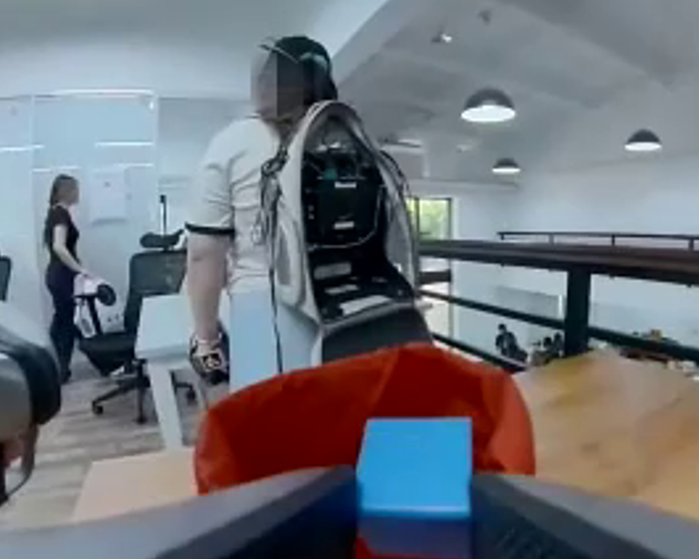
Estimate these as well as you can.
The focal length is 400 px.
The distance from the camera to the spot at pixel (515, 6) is 3.40 meters.
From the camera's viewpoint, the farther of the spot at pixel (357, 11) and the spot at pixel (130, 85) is the spot at pixel (130, 85).
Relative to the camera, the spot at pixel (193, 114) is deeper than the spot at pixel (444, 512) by 3.82 meters.
